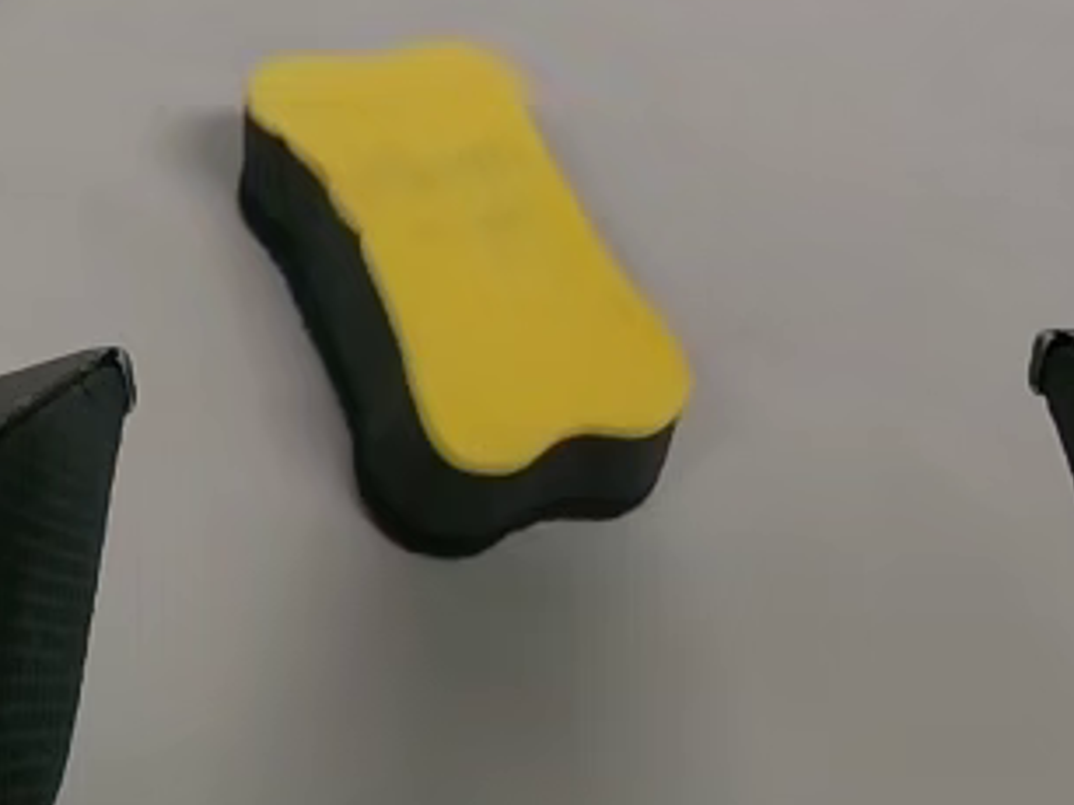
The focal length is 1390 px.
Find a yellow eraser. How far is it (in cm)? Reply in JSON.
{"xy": [502, 362], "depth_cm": 15.0}
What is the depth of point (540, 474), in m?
0.147
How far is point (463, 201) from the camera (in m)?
0.166
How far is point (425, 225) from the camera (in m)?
0.162
